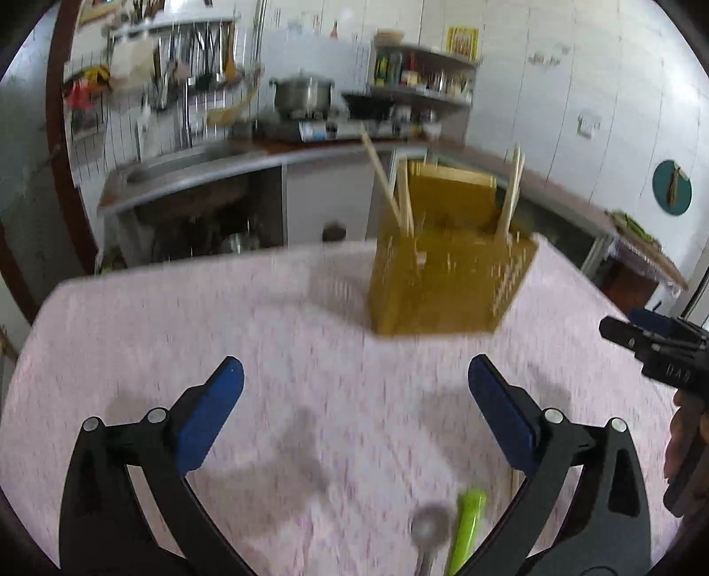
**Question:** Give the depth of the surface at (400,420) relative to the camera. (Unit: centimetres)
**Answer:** 21.7

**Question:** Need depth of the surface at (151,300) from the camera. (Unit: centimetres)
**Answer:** 28.6

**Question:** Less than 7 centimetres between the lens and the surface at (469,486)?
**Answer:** nope

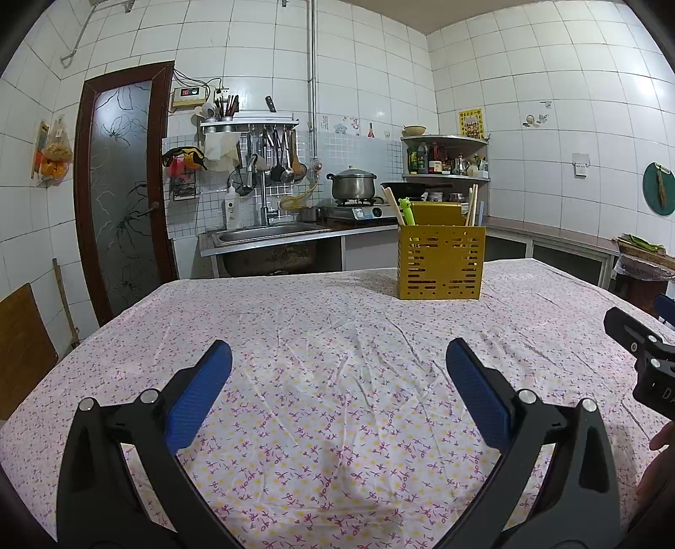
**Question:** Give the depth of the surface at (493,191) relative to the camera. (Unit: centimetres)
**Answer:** 183.7

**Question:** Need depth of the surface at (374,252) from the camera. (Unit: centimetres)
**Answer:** 137.5

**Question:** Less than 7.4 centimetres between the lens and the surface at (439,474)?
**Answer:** nope

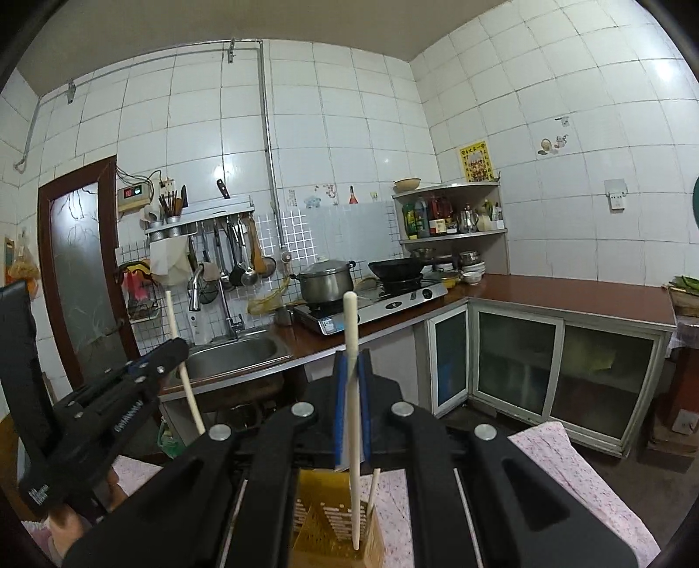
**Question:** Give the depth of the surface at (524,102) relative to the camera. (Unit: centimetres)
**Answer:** 113.8

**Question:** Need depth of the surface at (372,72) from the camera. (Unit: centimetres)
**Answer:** 164.8

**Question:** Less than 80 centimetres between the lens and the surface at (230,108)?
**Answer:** nope

